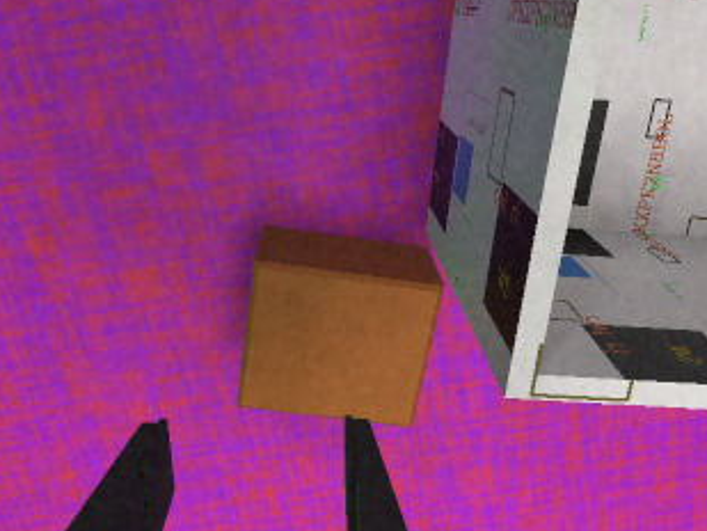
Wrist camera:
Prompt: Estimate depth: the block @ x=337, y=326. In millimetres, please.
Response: 177 mm

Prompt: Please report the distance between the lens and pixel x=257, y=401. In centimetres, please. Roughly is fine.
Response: 18 cm

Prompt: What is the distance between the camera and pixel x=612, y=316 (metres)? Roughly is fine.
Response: 0.14 m

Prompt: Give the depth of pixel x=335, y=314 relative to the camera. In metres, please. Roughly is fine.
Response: 0.18 m

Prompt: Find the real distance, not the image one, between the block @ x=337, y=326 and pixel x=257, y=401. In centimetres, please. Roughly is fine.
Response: 3 cm

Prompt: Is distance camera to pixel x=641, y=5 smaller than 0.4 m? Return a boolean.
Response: True

